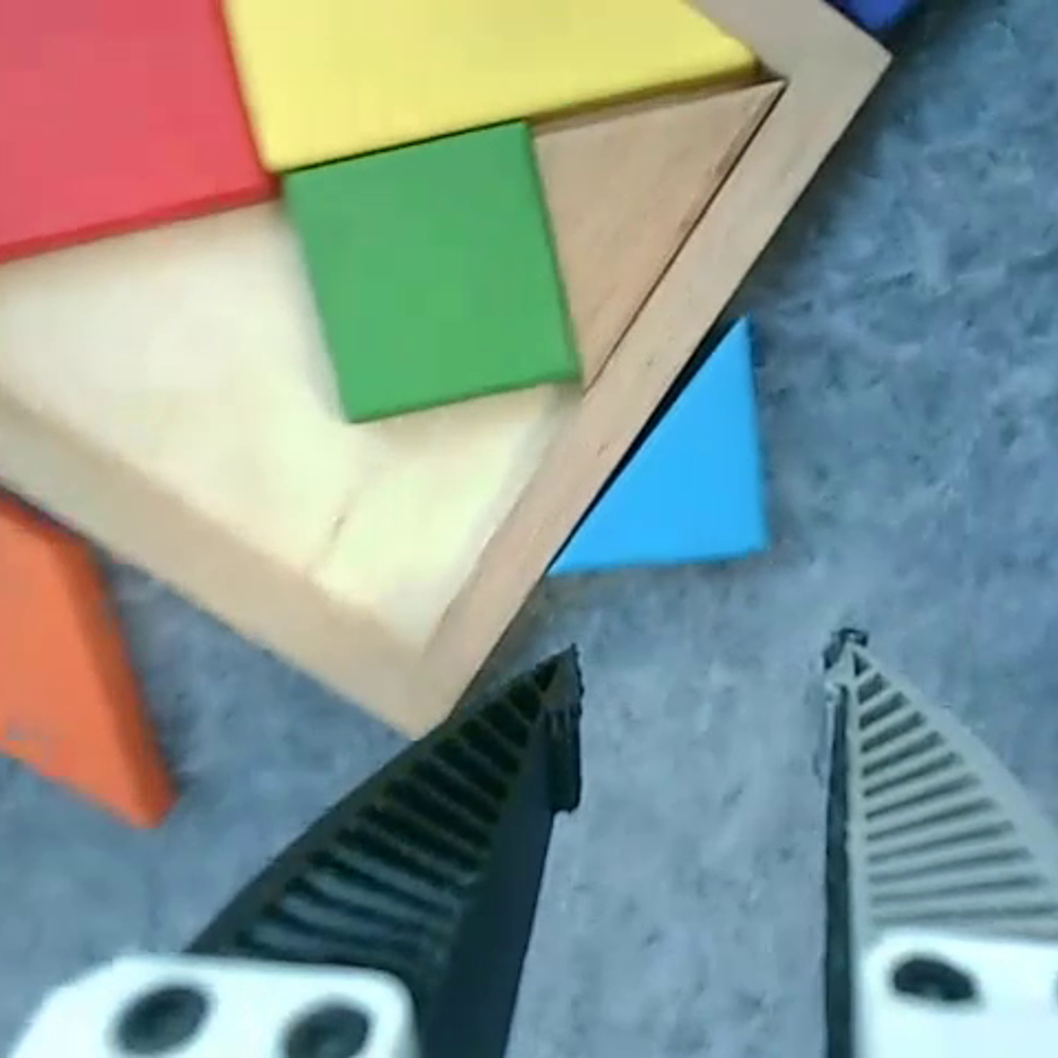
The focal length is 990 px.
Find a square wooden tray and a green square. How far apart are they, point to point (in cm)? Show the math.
Square wooden tray: at (794, 133), depth ≈ 13.7 cm
Green square: at (433, 263), depth ≈ 14.5 cm
Gap across the image ≈ 5.4 cm
Depth gap = 14.5 - 13.7 = 0.8 cm
Total distance = sqrt(gap across the image^2 + depth gap^2) = sqrt(5.4^2 + 0.8^2) = 5.5 cm
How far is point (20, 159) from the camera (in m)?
0.15
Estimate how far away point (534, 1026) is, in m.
0.18
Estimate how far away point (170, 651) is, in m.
0.17
